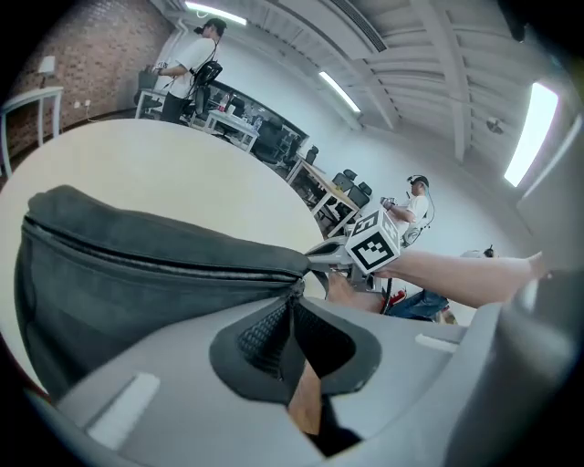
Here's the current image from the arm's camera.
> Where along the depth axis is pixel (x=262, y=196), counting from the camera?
Close to 0.47 meters.
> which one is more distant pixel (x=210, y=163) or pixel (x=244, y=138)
That's pixel (x=244, y=138).
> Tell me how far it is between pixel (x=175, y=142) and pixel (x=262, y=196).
0.41 meters or so.
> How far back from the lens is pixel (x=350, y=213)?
Maybe 2.21 meters.
